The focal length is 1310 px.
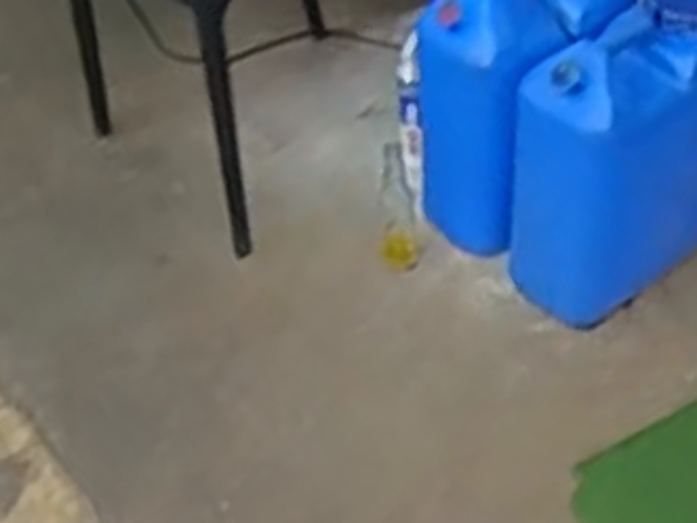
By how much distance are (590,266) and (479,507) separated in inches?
15.10

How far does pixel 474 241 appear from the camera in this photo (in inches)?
77.51

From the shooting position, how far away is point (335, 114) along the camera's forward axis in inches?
88.78

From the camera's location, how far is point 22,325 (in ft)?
6.494

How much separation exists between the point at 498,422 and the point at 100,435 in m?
0.533

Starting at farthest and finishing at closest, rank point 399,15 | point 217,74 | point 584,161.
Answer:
point 399,15
point 217,74
point 584,161

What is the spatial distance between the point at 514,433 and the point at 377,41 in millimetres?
894

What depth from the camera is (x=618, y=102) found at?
162.0cm

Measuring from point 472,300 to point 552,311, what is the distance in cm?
12.1

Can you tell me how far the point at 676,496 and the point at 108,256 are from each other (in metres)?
0.938

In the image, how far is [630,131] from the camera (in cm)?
164.3

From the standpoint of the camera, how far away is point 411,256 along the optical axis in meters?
1.943

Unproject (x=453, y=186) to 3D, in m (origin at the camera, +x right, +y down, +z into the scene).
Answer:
(0.155, -0.110, 1.929)

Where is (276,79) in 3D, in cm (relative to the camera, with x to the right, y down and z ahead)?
(-12.5, -32.0, 234.3)

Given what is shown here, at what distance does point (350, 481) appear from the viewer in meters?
1.681

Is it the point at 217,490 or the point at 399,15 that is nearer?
the point at 217,490

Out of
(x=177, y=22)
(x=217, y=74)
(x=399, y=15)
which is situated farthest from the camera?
(x=399, y=15)

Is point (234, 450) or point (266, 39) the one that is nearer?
point (234, 450)

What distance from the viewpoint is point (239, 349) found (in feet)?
6.042

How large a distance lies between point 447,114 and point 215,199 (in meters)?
0.378

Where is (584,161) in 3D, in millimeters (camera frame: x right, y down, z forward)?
(305, -130, 1695)

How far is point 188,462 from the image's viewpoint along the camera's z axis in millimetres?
1741

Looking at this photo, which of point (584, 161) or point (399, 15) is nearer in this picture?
point (584, 161)
